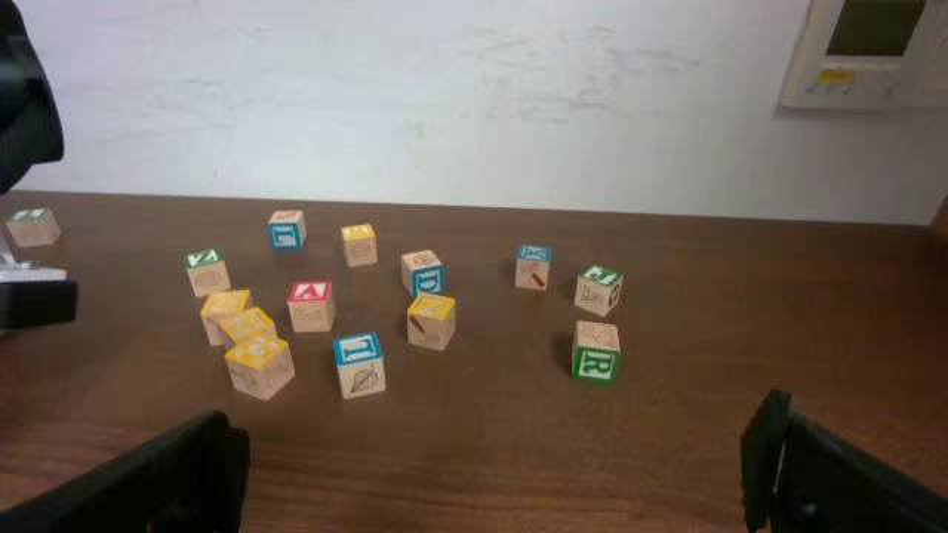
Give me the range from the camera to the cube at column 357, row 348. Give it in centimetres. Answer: 32.9 centimetres.
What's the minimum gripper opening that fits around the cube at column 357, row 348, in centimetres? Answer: 2.9 centimetres.
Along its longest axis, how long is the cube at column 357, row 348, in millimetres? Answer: 42 millimetres.
